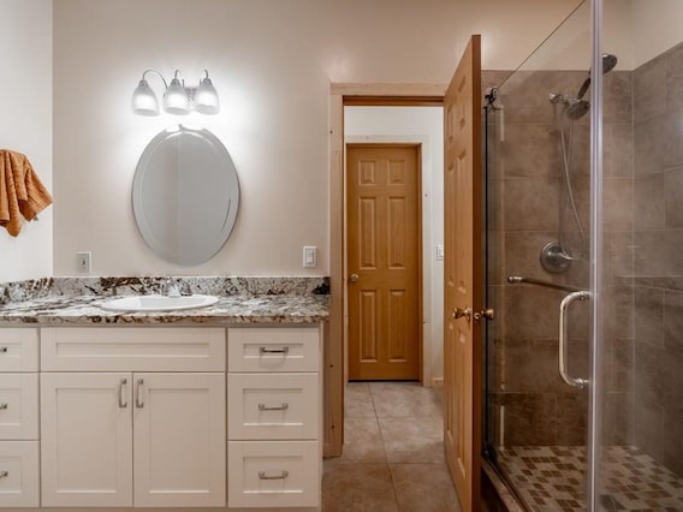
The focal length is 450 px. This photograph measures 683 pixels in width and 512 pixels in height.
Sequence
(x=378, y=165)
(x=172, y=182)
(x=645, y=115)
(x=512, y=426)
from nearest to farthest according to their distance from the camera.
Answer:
(x=645, y=115), (x=512, y=426), (x=172, y=182), (x=378, y=165)

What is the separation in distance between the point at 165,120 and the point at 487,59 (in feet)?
5.84

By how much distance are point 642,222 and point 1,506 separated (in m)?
2.76

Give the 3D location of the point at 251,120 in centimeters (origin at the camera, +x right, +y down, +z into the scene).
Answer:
(-48, -73, 244)

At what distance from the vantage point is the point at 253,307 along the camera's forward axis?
1981 mm

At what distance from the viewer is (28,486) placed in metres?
1.83

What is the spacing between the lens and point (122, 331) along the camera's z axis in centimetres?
181

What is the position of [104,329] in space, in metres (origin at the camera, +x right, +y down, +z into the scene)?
(-0.95, 0.30, 1.82)

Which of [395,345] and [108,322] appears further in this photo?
[395,345]

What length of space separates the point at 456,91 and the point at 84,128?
195cm

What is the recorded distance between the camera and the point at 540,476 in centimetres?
185

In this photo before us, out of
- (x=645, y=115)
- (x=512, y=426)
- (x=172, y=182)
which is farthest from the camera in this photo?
(x=172, y=182)

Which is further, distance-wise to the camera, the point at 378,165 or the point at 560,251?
the point at 378,165

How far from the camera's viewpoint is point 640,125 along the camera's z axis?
168cm

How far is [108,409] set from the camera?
181 centimetres

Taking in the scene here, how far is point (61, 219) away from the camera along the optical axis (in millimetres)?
2463

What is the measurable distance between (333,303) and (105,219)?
1319mm

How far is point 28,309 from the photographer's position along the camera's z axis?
193 cm

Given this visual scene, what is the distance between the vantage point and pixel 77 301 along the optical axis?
219 cm

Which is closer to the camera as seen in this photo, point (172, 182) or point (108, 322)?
point (108, 322)

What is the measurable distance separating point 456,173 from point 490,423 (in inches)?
48.5

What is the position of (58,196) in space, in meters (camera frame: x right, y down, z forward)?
(-1.52, -0.32, 2.46)

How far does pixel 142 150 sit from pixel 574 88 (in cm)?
212
